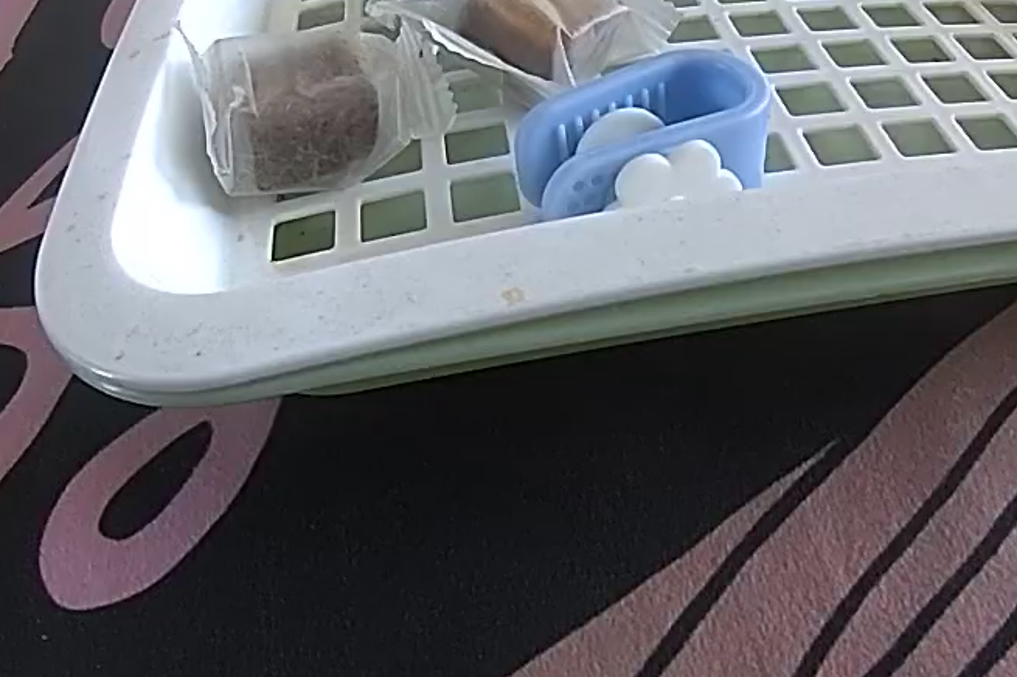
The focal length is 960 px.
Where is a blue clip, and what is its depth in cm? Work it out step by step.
Location: (707, 97)
Edge pixels: (514, 150), (769, 112)
Span in pixels = sqrt((769 - 514)**2 + (150 - 112)**2) = 258 px
Physical span ~ 3.8 cm
Distance from the camera = focal length * physical span / span in pixels = 960 * 3.8 / 258 = 14.1 cm
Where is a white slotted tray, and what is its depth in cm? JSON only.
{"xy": [964, 124], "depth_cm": 16.7}
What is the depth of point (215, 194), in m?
0.151
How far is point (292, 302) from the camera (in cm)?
10.7
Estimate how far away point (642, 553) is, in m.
0.129
